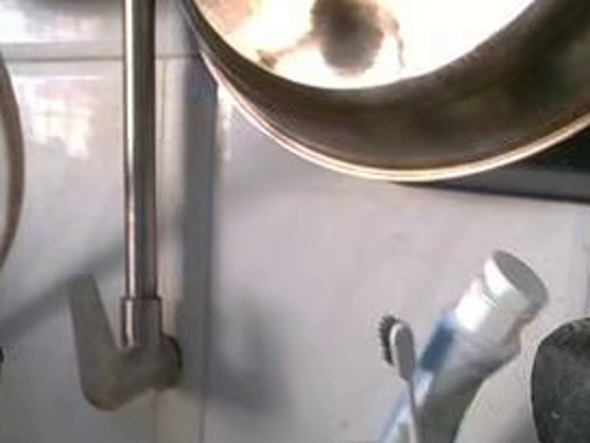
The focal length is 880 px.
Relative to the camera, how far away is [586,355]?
0.10 m

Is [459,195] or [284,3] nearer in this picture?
[284,3]

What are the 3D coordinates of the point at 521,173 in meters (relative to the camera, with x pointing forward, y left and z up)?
(0.411, -0.101, 0.021)

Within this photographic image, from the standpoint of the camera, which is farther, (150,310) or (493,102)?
(150,310)

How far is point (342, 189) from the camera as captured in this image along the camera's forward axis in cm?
45.2

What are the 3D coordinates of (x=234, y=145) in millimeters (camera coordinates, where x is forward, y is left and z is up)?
(468, 33, 40)

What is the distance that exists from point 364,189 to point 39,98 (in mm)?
197

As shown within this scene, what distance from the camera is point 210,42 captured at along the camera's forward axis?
0.42 m

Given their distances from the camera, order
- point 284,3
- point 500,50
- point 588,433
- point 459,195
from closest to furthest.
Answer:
point 588,433, point 500,50, point 284,3, point 459,195

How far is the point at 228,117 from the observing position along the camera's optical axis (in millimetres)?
467

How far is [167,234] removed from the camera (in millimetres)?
480

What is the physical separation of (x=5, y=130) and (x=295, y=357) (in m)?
0.19

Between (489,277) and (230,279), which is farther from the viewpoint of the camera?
(230,279)

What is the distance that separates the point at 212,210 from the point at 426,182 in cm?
11.5

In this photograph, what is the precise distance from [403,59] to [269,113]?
8.4cm

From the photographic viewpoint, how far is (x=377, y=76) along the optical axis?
365mm

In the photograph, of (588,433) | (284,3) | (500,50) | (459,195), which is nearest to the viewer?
(588,433)

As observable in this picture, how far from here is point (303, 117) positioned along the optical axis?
403 millimetres

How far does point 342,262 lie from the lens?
0.45 meters

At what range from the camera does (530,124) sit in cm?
36.9

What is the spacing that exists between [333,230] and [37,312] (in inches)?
7.45

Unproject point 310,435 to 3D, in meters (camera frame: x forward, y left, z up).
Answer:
(0.464, -0.008, -0.115)

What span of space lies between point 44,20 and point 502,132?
0.27 m
